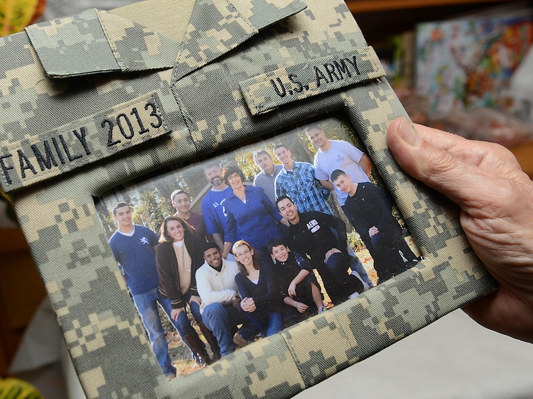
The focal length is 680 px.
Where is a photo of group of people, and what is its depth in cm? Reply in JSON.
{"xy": [252, 241], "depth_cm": 35.8}
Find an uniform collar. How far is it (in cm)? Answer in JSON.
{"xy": [158, 50], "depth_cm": 36.1}
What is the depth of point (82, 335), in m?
0.325
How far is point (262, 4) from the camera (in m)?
0.379
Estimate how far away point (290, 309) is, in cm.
35.5
